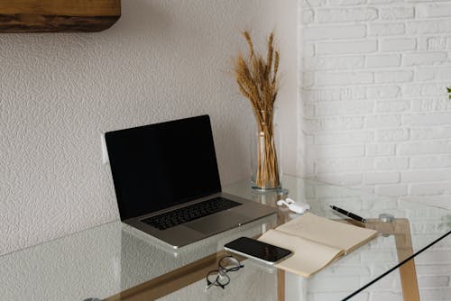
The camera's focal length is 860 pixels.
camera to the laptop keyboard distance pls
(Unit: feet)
6.9 feet
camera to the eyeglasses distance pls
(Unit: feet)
6.1 feet
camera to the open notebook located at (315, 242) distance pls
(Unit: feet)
6.3 feet
